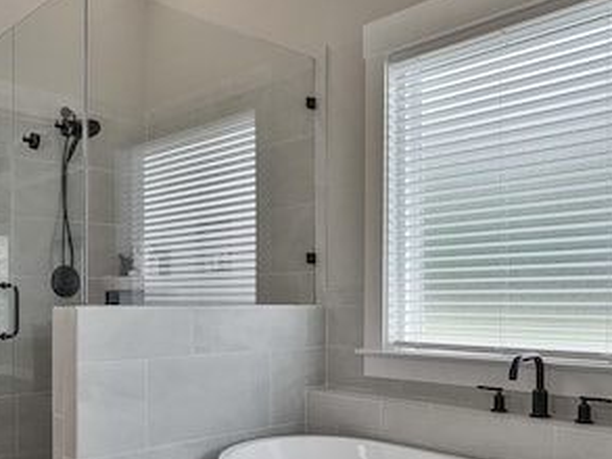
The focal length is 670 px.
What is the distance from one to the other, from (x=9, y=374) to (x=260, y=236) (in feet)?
4.00

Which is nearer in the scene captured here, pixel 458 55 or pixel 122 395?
pixel 122 395

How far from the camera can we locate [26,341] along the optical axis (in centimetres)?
247

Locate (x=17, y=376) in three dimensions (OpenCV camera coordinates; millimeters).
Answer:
(-1175, 597, 2525)

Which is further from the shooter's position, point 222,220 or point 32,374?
point 222,220

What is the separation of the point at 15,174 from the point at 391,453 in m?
1.83

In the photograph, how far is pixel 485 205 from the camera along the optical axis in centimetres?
252

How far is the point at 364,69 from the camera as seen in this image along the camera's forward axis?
287cm

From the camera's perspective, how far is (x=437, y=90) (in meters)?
2.67

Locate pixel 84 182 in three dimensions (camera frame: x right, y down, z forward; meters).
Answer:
(-0.83, -0.18, 2.41)

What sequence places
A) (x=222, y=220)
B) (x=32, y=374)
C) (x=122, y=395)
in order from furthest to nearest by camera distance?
(x=222, y=220)
(x=32, y=374)
(x=122, y=395)

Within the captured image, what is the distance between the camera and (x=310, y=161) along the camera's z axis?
118 inches

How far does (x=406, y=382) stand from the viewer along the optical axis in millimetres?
2619

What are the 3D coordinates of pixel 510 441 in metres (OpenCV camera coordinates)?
(0.64, 0.69, 2.23)

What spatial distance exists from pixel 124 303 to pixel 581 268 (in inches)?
58.2

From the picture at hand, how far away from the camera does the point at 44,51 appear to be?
2527 mm

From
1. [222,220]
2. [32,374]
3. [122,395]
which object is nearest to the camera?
[122,395]

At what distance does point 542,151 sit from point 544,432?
907 mm

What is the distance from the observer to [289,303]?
2.88 m

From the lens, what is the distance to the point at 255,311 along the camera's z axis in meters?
2.58

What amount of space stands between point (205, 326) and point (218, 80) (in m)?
1.17

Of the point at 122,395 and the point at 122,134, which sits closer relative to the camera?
the point at 122,395

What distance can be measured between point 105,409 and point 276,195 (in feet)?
4.35
